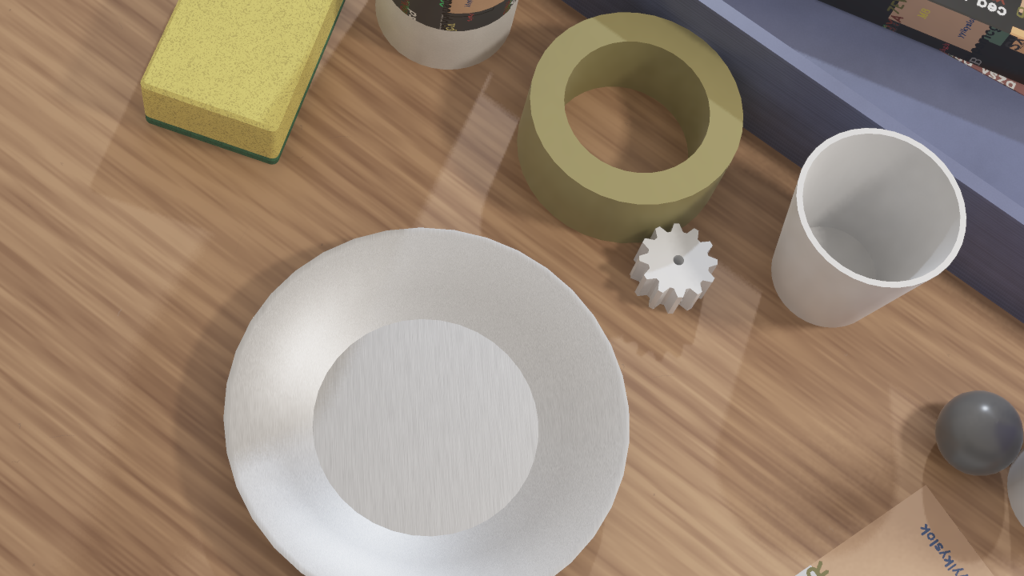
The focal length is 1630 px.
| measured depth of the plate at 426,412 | 31.5 in. |
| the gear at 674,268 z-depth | 32.6 in. |
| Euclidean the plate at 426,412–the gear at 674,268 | 5.7 in. |
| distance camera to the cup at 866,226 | 33.8 in. |
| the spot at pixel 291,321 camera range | 31.3 in. |
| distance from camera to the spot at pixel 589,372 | 31.7 in. |
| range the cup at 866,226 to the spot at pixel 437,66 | 9.6 in. |
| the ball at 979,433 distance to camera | 31.4 in. |
